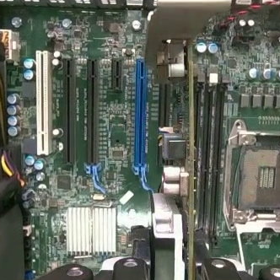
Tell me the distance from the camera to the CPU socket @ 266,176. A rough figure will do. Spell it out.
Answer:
Thirty centimetres.
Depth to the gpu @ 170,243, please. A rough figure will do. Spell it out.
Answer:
Thirteen centimetres.
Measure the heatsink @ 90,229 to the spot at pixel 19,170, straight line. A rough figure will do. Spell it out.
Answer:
Eight centimetres.
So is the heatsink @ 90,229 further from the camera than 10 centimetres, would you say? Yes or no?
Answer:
Yes.
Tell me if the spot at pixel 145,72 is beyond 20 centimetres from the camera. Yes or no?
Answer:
Yes.
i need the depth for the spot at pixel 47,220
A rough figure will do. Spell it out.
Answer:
Thirty centimetres.
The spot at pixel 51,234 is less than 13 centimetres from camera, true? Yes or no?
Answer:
No.
